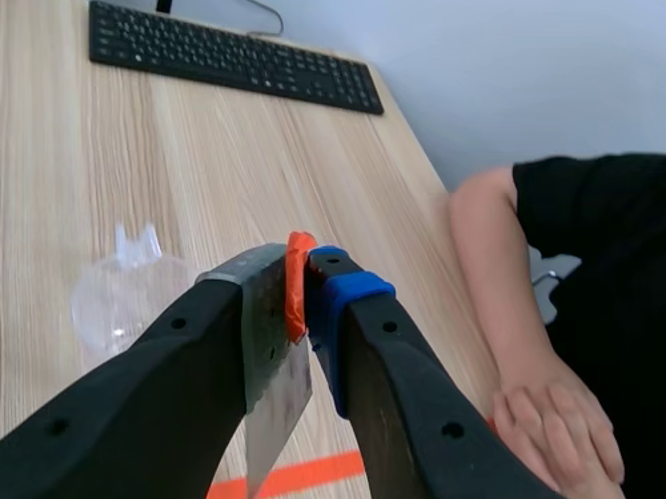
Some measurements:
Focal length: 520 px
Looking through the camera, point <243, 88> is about 70.8cm away.
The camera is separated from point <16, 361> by 38.7cm.
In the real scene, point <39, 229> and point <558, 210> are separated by 54.3cm, point to point.
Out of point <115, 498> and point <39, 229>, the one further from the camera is point <39, 229>.
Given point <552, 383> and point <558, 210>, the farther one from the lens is point <558, 210>.
